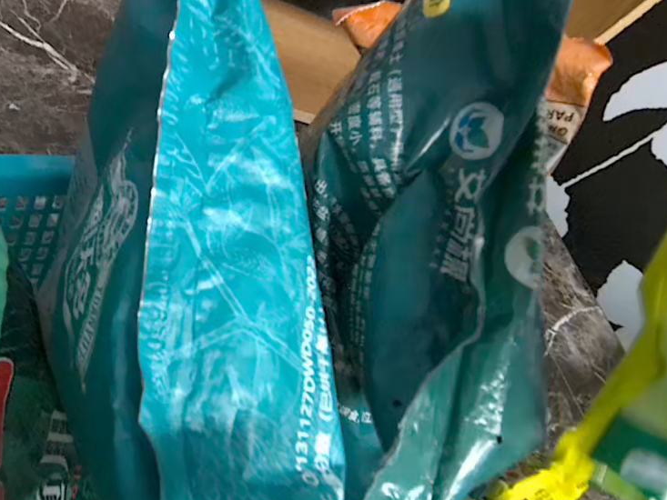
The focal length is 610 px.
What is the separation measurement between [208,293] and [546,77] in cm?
13.3

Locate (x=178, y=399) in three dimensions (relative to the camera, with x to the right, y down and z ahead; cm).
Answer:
(-3.3, 3.0, 12.6)

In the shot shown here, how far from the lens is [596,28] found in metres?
0.614

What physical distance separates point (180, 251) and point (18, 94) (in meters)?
0.364

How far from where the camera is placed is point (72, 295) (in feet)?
0.531

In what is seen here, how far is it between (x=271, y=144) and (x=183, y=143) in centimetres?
2.4

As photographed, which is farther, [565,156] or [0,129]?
[565,156]

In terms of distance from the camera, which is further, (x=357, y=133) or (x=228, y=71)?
(x=357, y=133)

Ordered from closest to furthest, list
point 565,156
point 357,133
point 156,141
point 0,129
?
point 156,141, point 357,133, point 0,129, point 565,156

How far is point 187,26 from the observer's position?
6.08 inches

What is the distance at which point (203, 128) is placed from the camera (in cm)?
14.9

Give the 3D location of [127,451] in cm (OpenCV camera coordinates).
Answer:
(-4.2, 3.9, 12.0)

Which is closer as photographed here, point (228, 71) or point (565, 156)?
point (228, 71)

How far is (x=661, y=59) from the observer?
0.824 metres

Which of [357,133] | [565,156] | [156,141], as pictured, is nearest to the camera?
[156,141]

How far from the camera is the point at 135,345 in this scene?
0.421ft

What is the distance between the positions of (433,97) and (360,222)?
0.049m

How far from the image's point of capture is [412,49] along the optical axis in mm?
234

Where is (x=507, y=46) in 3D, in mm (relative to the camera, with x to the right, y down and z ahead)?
(55, -65, 230)

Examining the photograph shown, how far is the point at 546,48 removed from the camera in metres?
0.217

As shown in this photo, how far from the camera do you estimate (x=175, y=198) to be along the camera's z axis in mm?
137

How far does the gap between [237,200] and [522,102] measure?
11.5cm

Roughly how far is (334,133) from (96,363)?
0.443ft
